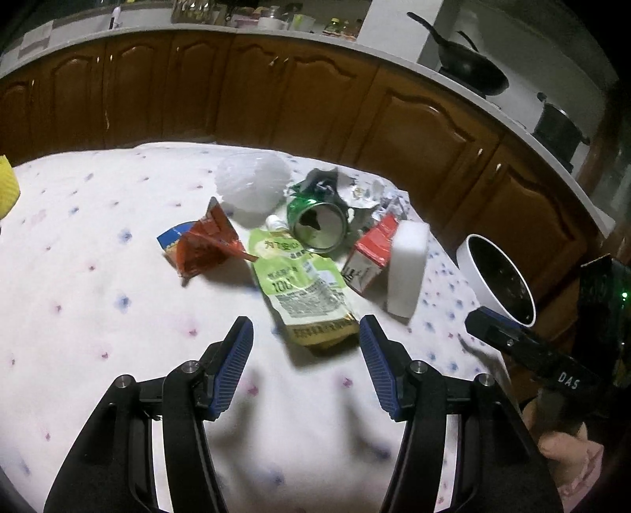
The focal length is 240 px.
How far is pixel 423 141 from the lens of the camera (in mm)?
641

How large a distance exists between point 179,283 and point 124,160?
249 millimetres

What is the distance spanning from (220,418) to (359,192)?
0.223 meters

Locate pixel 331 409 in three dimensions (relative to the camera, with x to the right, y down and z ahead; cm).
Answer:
(1.9, 10.5, 14.8)

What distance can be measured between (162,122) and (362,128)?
1.060m

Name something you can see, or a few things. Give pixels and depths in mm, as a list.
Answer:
- red wrapper [205, 245]: 181 mm
- white plastic cup [252, 182]: 216 mm
- flowered tablecloth [98, 276]: 154 mm
- green drink pouch [305, 284]: 197 mm
- white sponge block [408, 268]: 185 mm
- crushed green can [317, 225]: 234 mm

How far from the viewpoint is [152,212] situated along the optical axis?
0.721 ft

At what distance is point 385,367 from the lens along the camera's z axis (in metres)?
0.080

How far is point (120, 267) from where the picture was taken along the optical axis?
168mm

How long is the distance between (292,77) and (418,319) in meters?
1.050

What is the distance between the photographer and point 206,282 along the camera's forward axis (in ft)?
0.621

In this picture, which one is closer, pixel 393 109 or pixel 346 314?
pixel 346 314

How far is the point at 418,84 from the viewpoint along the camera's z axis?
553mm

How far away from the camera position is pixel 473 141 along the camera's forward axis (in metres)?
0.528

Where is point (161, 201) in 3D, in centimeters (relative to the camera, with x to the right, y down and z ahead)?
(-16.0, -6.6, 23.4)

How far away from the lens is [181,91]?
961mm

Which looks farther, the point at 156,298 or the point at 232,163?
the point at 232,163

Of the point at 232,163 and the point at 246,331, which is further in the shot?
the point at 232,163
